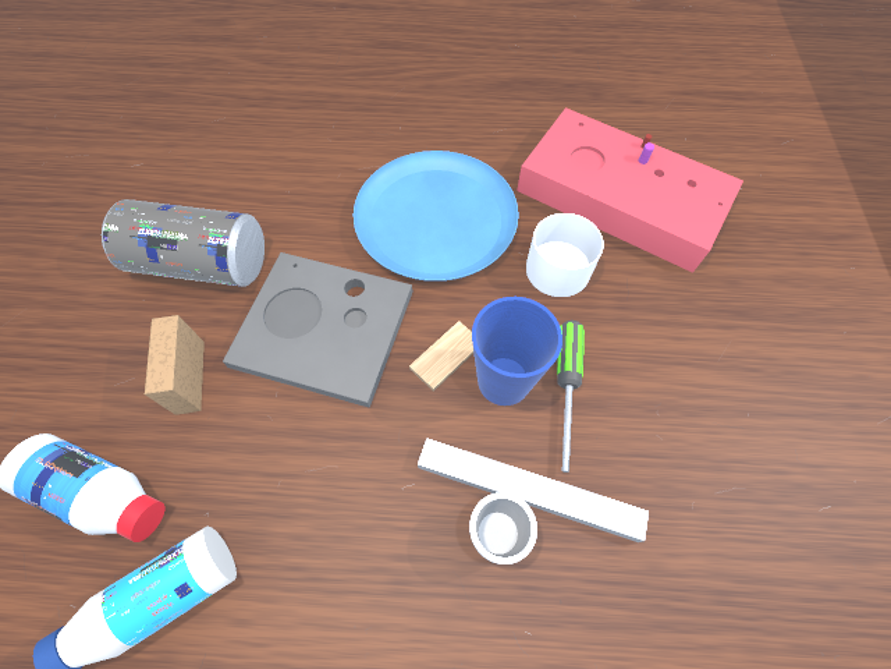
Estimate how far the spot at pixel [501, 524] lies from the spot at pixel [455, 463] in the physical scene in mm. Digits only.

57

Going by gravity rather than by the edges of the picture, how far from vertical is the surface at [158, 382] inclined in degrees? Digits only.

90

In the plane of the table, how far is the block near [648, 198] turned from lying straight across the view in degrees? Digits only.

32

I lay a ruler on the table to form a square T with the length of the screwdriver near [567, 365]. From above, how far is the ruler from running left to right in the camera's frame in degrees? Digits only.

8

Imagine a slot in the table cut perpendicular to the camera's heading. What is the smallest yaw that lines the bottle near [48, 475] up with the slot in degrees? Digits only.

23

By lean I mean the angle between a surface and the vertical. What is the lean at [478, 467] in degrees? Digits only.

90

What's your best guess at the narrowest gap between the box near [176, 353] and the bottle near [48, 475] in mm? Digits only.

52

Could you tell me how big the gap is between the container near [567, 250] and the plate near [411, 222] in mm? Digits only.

20

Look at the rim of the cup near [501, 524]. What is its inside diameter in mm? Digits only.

38

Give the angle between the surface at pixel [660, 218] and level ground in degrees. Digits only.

1

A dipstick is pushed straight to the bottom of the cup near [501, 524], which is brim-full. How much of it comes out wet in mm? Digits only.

39

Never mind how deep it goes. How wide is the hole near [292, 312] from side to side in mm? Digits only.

53

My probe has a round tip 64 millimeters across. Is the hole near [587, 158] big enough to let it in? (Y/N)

N

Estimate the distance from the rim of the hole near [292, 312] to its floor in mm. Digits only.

3

